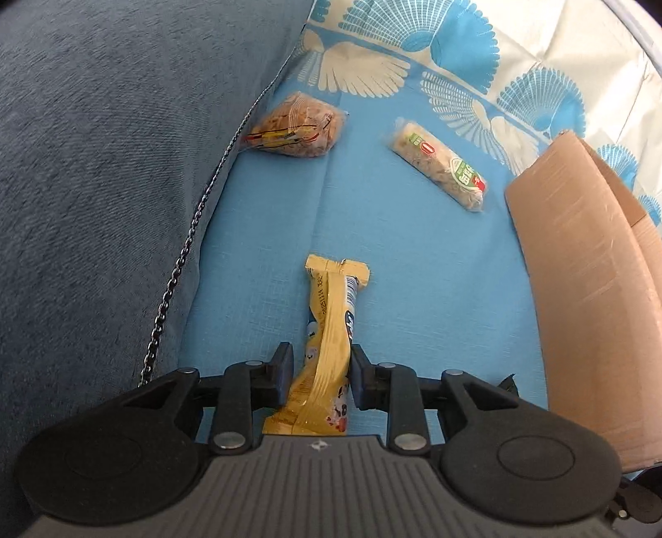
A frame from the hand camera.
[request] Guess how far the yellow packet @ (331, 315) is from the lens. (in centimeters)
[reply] 15.1 centimetres
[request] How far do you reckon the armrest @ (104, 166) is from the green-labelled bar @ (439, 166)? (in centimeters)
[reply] 28.2 centimetres
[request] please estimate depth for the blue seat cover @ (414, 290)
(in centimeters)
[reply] 21.9 centimetres
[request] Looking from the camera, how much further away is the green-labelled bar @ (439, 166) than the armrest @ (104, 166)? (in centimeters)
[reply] 21.0 centimetres
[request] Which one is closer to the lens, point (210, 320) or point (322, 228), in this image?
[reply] point (210, 320)
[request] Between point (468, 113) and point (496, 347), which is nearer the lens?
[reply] point (496, 347)
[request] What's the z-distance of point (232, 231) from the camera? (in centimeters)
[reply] 20.7 centimetres
